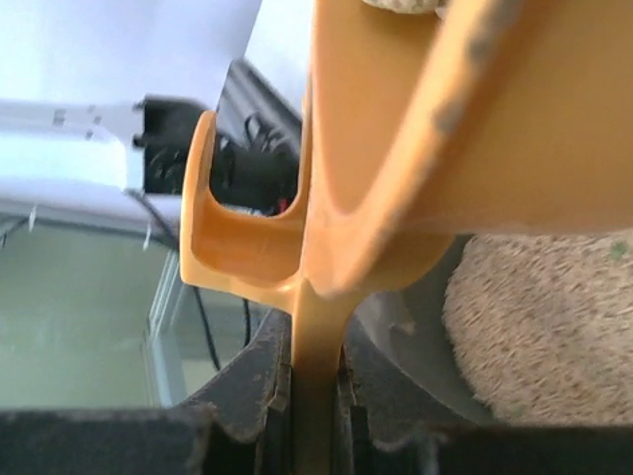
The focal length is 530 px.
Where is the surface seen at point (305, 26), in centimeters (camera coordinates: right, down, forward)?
(-1.2, -22.5, 56.2)

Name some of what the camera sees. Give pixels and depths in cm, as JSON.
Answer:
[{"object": "scoop", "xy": [558, 102], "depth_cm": 5.6}]

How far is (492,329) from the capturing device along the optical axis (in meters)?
0.253

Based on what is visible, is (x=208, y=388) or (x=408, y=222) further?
(x=208, y=388)

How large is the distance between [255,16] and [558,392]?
2.208 feet

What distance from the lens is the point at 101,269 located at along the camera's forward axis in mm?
890

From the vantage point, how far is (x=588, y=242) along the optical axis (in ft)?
0.793

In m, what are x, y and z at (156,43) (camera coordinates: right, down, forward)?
(-0.220, -0.265, 0.722)

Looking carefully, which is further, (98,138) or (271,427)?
(98,138)

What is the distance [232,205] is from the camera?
1.667 feet

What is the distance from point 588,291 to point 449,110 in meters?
0.206

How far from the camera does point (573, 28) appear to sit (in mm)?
52

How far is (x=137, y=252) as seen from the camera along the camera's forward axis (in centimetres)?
89.2

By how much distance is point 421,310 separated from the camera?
0.915ft

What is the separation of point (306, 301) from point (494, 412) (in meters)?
0.188

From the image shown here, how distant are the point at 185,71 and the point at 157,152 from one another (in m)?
0.361

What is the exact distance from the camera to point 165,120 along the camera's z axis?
459 mm

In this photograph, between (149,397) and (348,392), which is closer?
(348,392)
